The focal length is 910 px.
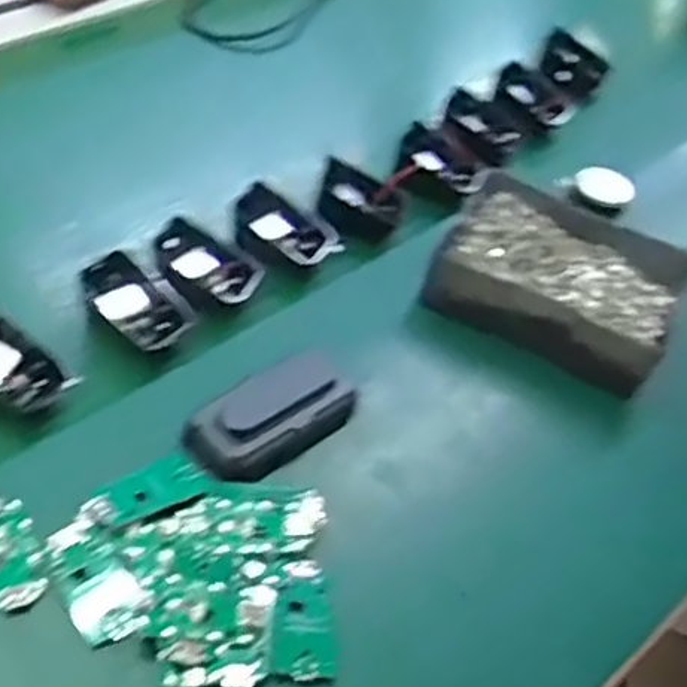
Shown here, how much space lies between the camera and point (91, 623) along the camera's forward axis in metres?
0.42

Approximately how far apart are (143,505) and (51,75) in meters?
0.54

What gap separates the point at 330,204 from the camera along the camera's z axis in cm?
66.2

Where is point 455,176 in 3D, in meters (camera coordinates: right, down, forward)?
(0.086, -0.128, 0.745)

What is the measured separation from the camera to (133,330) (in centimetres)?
56.1

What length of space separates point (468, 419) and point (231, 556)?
193 millimetres

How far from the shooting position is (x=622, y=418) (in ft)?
2.02

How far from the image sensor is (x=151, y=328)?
0.56 metres

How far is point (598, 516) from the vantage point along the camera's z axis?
55.4 centimetres

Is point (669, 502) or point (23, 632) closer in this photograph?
point (23, 632)

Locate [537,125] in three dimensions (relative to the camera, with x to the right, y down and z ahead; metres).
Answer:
(0.164, -0.183, 0.828)

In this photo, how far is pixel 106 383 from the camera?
0.54 meters

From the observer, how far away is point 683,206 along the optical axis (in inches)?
31.84

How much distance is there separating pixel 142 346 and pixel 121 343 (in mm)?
13

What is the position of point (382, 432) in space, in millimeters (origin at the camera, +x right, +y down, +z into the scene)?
(23, 55, 549)

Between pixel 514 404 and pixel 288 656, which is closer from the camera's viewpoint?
pixel 288 656

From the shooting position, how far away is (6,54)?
2.728 feet

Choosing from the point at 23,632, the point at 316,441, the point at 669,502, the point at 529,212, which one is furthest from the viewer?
the point at 529,212

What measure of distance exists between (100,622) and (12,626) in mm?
42

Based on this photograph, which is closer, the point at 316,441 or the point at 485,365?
the point at 316,441

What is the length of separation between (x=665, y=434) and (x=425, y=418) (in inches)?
6.48

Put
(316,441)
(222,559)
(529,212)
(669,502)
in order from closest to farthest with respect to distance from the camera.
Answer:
(222,559) → (316,441) → (669,502) → (529,212)

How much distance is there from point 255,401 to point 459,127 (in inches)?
14.27
